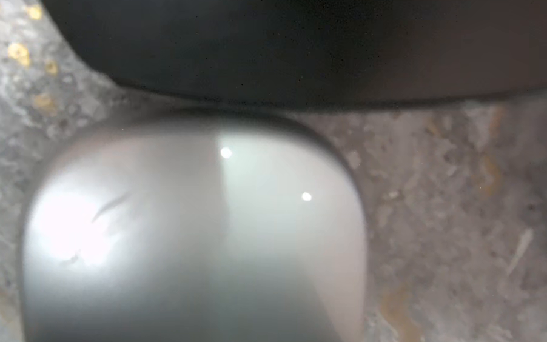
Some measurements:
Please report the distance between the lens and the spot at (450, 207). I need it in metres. About 0.100 m
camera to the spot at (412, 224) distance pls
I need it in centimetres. About 10.1 cm
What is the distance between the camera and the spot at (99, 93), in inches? About 2.6 in
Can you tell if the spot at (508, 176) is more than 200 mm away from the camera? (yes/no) No
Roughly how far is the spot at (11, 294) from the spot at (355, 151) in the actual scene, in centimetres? About 8.1 cm
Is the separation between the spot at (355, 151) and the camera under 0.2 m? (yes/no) Yes
